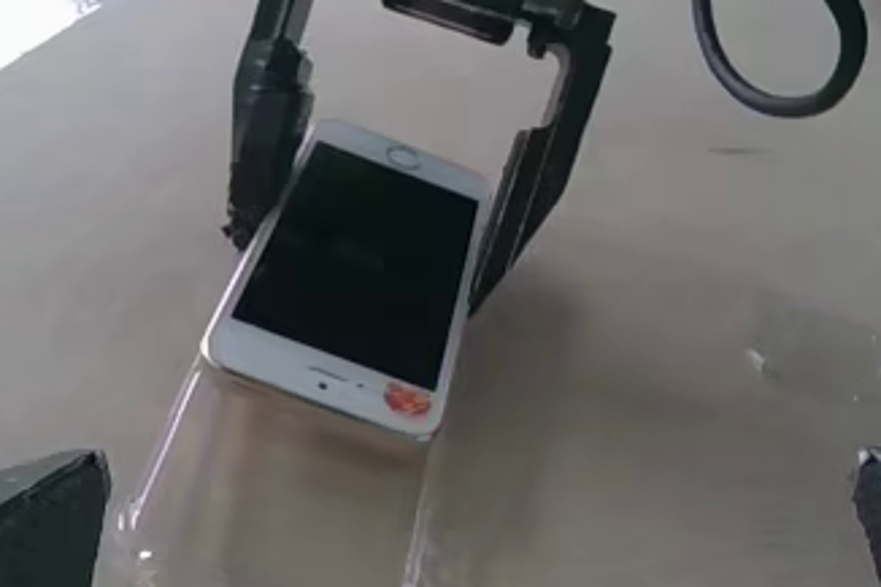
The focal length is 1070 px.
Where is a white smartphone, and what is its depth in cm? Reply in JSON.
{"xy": [352, 277], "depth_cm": 26.4}
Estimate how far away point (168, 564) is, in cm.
21.2
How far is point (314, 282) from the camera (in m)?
0.259
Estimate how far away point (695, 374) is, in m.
0.294
